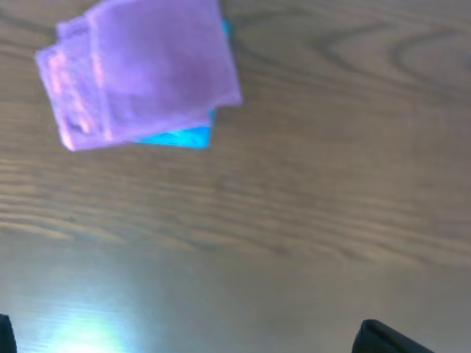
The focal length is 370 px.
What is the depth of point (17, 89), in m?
0.409
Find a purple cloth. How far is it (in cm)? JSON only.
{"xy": [145, 68], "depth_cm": 32.7}
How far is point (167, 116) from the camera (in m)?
0.345
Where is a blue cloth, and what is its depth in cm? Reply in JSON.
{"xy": [178, 140], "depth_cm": 40.0}
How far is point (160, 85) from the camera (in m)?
0.332
